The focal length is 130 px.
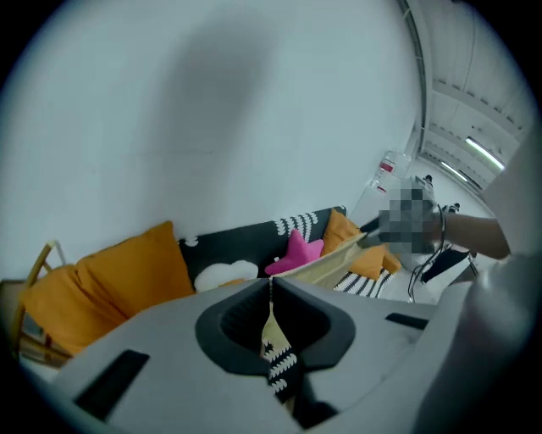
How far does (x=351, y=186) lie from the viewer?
95.6cm

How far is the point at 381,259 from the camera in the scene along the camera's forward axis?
72.6 cm

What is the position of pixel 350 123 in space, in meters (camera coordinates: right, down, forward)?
(0.433, -0.500, 0.537)

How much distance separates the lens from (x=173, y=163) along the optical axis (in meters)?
0.295

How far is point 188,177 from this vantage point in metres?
0.343

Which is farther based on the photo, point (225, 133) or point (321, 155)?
point (321, 155)

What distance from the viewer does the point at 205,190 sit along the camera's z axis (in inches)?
15.60

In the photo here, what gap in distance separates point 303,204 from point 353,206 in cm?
89.0

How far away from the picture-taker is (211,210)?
447mm

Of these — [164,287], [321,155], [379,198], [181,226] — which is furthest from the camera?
[379,198]

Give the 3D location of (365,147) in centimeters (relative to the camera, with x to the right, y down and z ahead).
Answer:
(70.2, -50.6, 74.9)

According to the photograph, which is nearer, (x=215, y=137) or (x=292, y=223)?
(x=215, y=137)

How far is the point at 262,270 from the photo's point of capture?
0.604 m

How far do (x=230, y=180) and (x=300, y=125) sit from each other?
33.6 centimetres

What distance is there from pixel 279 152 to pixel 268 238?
0.382m

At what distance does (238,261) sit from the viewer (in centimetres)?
50.9

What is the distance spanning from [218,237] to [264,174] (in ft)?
1.016
